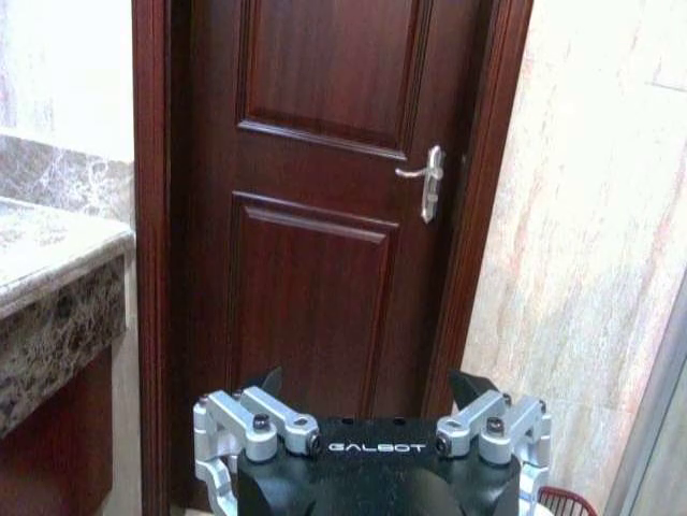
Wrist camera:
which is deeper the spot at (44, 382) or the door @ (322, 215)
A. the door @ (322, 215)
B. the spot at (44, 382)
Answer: A
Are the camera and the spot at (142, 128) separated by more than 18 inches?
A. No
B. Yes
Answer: B
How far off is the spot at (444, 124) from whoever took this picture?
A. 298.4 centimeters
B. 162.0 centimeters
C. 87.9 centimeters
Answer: C
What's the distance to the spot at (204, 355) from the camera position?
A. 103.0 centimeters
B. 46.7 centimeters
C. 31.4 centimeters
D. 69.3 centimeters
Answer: A
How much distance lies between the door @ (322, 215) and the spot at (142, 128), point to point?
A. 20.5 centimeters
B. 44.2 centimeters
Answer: B
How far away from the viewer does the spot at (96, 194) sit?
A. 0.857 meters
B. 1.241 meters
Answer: A
